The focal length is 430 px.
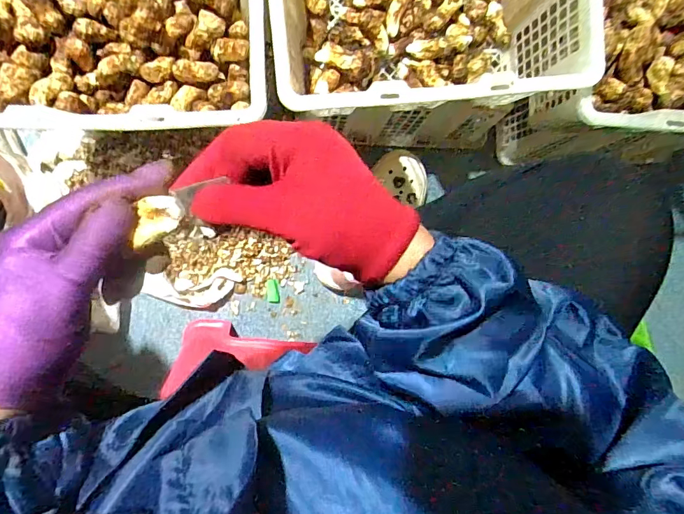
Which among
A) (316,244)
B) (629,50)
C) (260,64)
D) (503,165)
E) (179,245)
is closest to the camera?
(316,244)

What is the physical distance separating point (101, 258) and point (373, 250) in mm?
147

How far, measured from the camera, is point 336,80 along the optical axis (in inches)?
22.43

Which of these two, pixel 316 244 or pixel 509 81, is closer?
pixel 316 244

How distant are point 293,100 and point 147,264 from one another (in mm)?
264

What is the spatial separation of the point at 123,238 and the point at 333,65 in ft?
1.34

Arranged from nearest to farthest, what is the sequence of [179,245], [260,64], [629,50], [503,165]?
[260,64]
[629,50]
[179,245]
[503,165]

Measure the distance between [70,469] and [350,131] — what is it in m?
0.62

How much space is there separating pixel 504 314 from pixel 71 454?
0.897 feet

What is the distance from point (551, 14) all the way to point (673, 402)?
45.8cm

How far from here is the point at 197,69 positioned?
514 millimetres

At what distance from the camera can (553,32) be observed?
0.51m

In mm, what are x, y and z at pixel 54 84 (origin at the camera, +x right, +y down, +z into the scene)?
(-330, -198, 496)

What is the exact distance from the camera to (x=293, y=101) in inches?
17.80

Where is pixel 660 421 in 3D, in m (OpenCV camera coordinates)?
(0.180, 0.093, 0.244)

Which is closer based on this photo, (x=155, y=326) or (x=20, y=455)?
(x=20, y=455)

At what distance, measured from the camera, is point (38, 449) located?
249 millimetres

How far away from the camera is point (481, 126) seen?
2.384ft

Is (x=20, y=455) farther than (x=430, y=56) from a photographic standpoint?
No

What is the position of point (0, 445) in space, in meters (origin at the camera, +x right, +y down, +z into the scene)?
(-0.179, 0.099, 0.227)

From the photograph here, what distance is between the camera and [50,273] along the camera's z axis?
22.2cm

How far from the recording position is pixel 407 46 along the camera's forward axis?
57.3 centimetres

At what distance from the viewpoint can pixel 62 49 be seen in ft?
1.66
